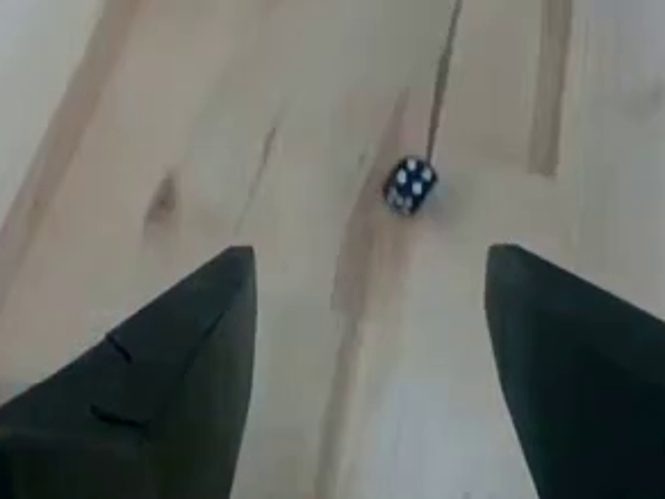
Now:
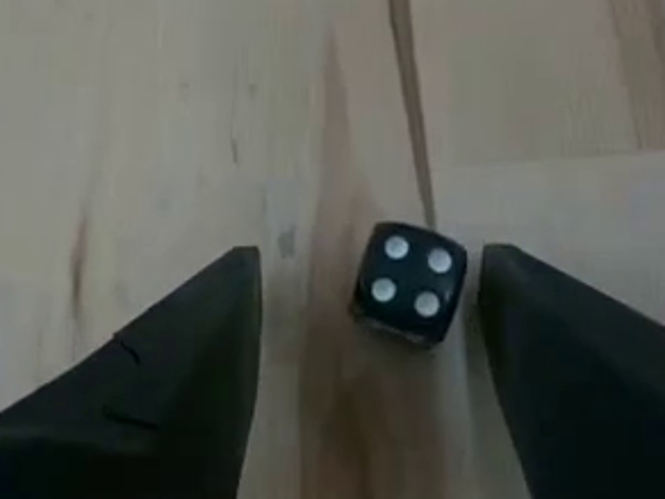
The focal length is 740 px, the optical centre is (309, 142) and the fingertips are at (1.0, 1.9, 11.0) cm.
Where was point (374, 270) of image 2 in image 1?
[399, 166]
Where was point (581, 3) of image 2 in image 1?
[524, 104]
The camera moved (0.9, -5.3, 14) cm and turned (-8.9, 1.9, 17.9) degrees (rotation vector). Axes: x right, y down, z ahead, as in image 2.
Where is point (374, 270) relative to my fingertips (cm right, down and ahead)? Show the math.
Same point in image 1: (399, 166)
Lens distortion: small
With the camera's turn undone = (399, 166) rotated by (8.9, -1.9, -17.9) degrees = (360, 27)
Shift in y = 27 - 270 = -243 px
Pixels from centre = 27 - 142 = -115 px
Depth = (focal length × move down - pixels from centre × move ahead) / shift = (740 × (-5.3) - (-115) × 14) / (-243) = (-3922 - (-1610)) / (-243) = -2312 / (-243) = 9.5 cm
Right of the camera = (x - centre x) × depth / focal length = (374 - 309) × 9.5 / 740 = 0.8 cm
Down from the camera = (y - centre y) × depth / focal length = (270 - 142) × 9.5 / 740 = 1.6 cm
Offset = (right, down, depth) - fingertips = (0.8, 1.6, 9.5) - (1.0, 1.9, 11.0) = (-0.2, -0.3, -1.5) cm
If I closed now, would that point be between the fingertips? yes
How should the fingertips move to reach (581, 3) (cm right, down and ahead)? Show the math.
Same point in image 1: (524, 104)
Lens distortion: small
With the camera's turn undone = (524, 104) rotated by (8.9, -1.9, -17.9) degrees = (463, -73)
Shift in x = 463 - 581 = -118 px
Pixels from centre = 463 - 309 = 154 px
Depth = (focal length × move right - pixels from centre × move ahead) / shift = (740 × 0.9 - 154 × 14) / (-118) = (666 - 2156) / (-118) = -1490 / (-118) = 12.6 cm
Right of the camera = (x - centre x) × depth / focal length = (581 - 309) × 12.6 / 740 = 4.6 cm
Down from the camera = (y - centre y) × depth / focal length = (3 - 142) × 12.6 / 740 = -2.4 cm
Offset = (right, down, depth) - fingertips = (4.6, -2.4, 12.6) - (1.0, 1.9, 11.0) = (3.6, -4.3, 1.6) cm
If I closed now, would that point be between the fingertips? no
